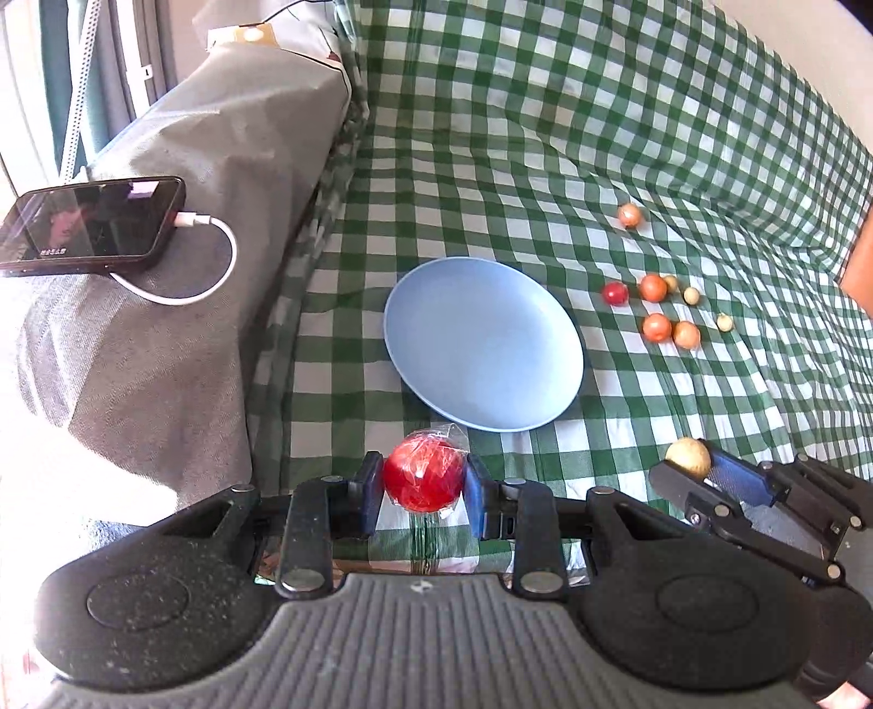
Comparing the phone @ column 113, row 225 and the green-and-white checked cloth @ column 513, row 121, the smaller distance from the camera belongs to the phone.
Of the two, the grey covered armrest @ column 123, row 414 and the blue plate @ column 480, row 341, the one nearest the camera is the grey covered armrest.
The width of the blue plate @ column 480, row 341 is 19 cm.
